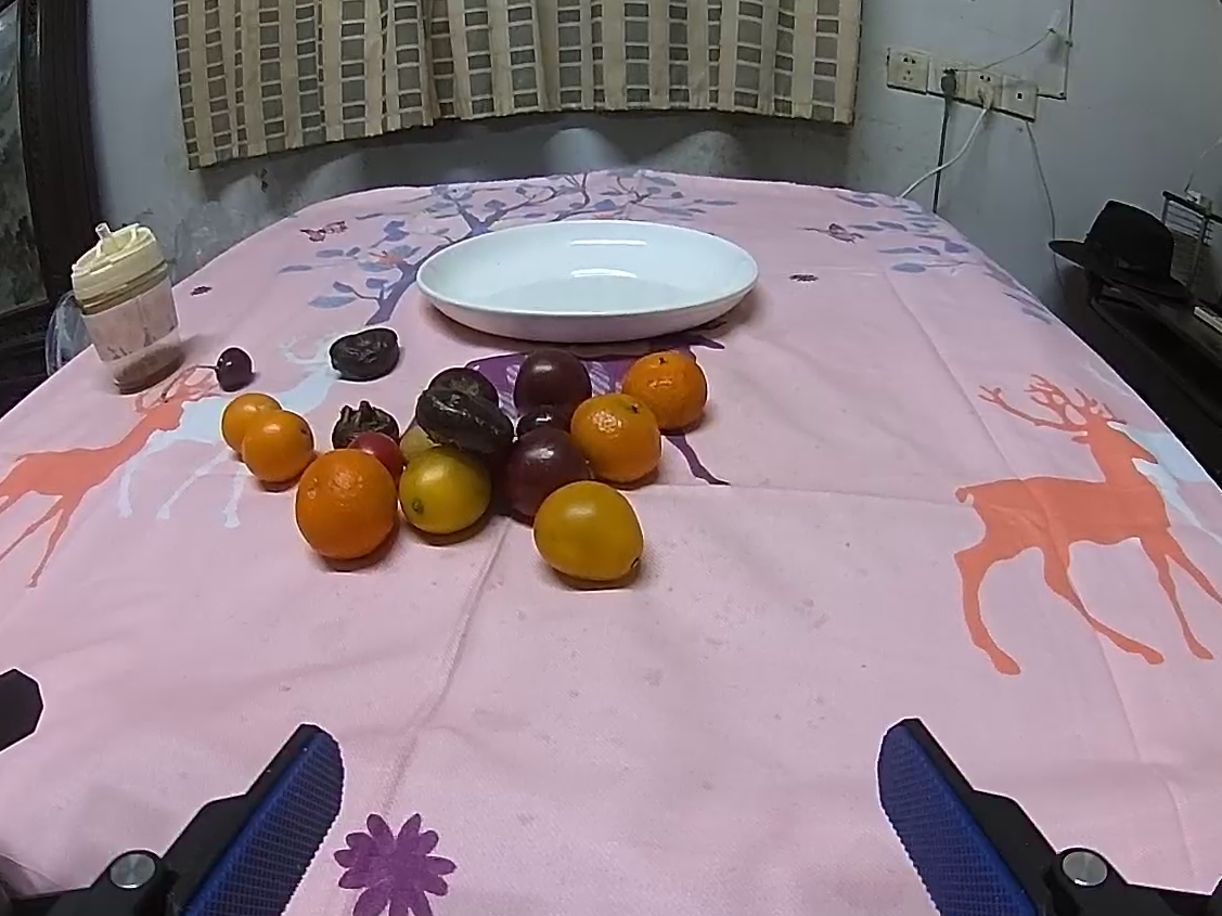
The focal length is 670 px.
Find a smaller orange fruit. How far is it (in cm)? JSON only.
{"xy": [666, 382], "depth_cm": 32.9}
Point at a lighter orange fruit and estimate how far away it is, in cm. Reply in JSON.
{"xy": [244, 407], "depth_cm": 32.4}
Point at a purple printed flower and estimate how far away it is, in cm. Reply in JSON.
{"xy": [395, 872], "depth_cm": 15.5}
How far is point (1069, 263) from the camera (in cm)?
111.7
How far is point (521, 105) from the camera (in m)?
1.029
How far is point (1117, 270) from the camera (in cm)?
92.7
